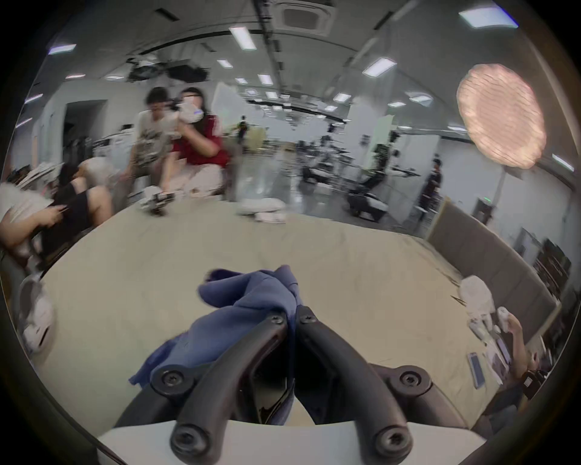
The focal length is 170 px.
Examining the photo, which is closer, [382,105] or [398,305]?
[398,305]

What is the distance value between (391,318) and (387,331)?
6.1 centimetres

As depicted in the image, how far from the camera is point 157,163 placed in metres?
1.049

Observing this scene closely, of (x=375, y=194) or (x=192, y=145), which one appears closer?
(x=192, y=145)

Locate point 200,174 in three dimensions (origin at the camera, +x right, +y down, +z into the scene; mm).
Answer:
(-628, -407, 1040)

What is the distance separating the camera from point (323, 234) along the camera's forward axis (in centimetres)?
83.2

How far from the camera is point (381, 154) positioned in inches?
89.54

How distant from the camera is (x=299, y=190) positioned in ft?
11.239

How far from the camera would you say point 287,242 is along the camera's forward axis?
0.702 m

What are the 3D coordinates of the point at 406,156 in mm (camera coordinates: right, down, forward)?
(2261, -1487, 2656)

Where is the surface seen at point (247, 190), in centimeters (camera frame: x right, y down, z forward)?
(-75.8, -73.9, 287.5)

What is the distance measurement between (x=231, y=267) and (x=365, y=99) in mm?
6638

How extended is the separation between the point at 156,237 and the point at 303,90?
24.927 ft

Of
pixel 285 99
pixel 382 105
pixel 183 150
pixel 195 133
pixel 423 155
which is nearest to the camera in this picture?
pixel 195 133

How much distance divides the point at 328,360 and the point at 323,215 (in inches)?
97.35

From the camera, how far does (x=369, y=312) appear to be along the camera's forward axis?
453 mm

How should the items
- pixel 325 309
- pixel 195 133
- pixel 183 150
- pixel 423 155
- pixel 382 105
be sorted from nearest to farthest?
pixel 325 309 → pixel 195 133 → pixel 183 150 → pixel 423 155 → pixel 382 105

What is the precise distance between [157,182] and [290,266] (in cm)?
128.1

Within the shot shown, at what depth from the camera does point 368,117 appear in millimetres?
4581

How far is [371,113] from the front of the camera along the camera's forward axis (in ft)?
14.795

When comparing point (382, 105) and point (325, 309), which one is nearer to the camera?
point (325, 309)

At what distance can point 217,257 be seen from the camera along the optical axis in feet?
1.736

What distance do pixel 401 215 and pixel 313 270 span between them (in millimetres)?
2940
